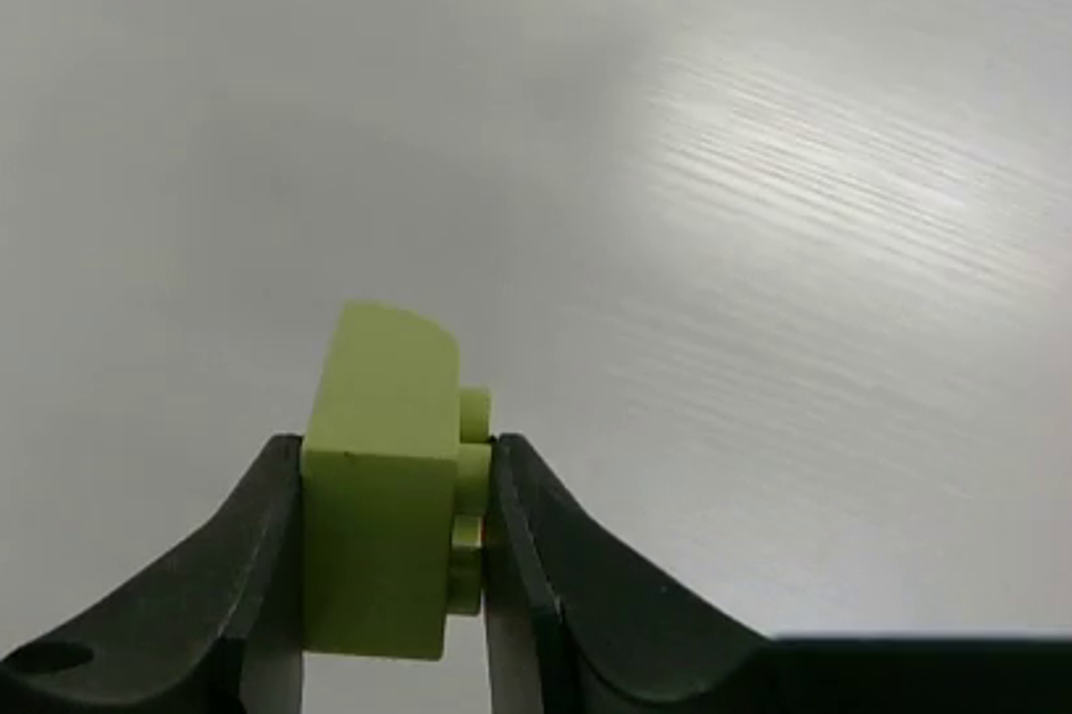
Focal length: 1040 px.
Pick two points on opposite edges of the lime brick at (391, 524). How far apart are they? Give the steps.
Real span ≈ 4.8 cm
Endpoints: (383, 658), (404, 312)
Span in the image = √((404 − 383)² + (658 − 312)²) = 347 px
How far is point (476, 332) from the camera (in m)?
0.355
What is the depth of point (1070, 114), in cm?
31.1
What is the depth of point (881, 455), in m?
0.340
